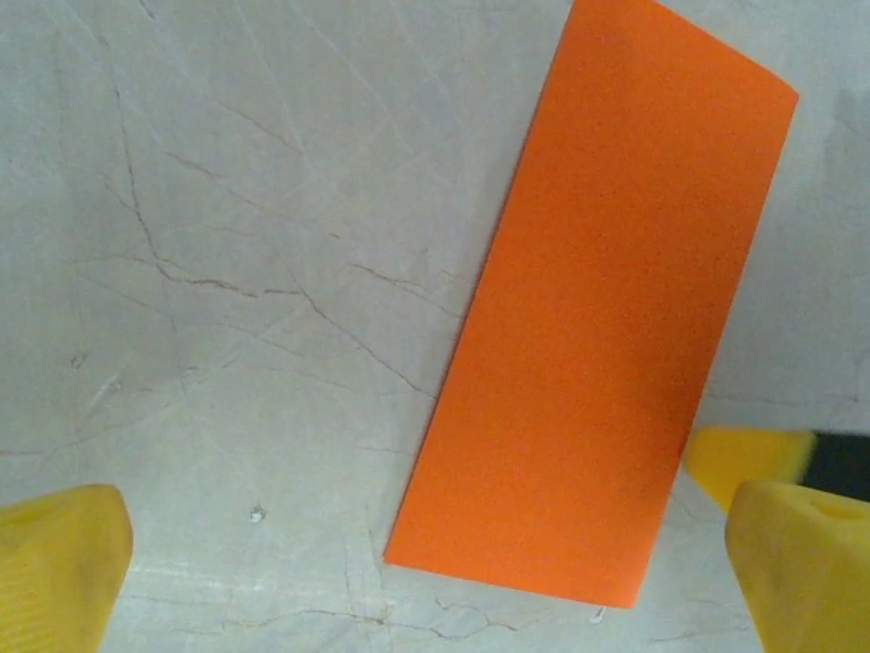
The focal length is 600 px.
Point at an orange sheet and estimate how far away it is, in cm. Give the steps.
Position in the image: (542, 479)
Edges: (507, 585), (697, 29)
Span in pixels = sqrt((697 - 507)^2 + (585 - 29)^2) = 588 px
Real span: about 20.4 cm
Distance = focal length * real span / span in pixels = 600 * 20.4 / 588 = 20.8 cm
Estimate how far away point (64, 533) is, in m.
0.078
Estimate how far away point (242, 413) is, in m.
0.157
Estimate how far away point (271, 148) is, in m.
0.152
